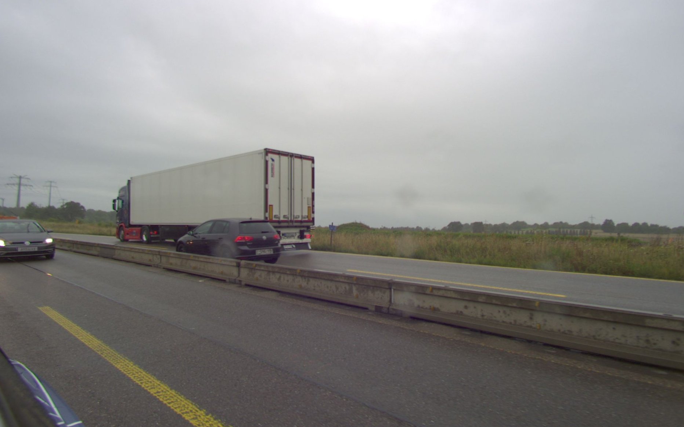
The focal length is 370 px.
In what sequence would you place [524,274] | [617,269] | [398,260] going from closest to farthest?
[524,274]
[617,269]
[398,260]

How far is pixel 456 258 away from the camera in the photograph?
44.3 feet

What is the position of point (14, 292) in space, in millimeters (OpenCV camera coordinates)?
(-6583, 1555, 7262)

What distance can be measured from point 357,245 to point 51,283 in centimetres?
1362

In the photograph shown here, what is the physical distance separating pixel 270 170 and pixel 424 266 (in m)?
6.46

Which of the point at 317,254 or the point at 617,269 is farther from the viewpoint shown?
the point at 617,269

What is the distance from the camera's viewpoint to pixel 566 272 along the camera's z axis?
1000 cm

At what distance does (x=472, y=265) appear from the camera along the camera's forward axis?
12.8 metres

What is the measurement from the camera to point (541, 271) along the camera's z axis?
33.5ft

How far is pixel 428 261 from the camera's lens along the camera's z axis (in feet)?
41.4

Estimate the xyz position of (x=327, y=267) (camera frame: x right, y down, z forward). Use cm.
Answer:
(-42, 157, 1098)

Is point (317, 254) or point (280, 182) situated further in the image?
point (280, 182)

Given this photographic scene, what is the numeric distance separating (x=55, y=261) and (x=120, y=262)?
8.57 ft

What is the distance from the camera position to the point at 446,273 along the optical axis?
958 centimetres

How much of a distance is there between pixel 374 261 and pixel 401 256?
94.9 inches

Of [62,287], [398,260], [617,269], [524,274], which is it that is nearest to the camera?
[62,287]

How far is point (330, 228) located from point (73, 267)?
846 cm

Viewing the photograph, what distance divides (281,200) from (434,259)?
611 centimetres

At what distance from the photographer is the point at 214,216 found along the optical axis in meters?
16.0

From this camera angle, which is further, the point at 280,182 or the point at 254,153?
the point at 254,153

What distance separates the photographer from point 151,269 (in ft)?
34.7

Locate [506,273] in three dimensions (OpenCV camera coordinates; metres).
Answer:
(4.27, 1.52, 9.62)

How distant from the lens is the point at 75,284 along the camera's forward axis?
815cm
